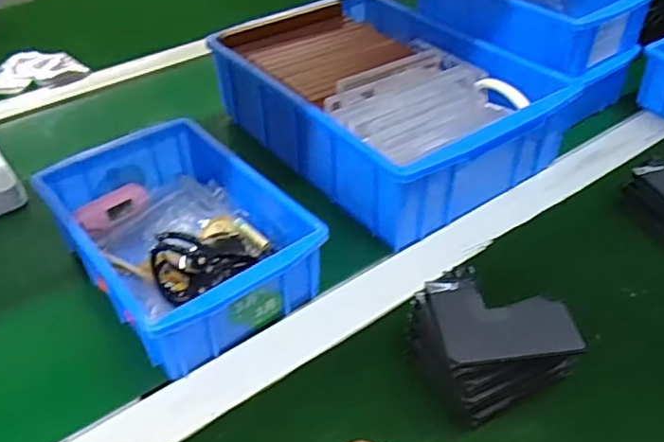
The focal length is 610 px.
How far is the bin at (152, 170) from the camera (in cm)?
44.8
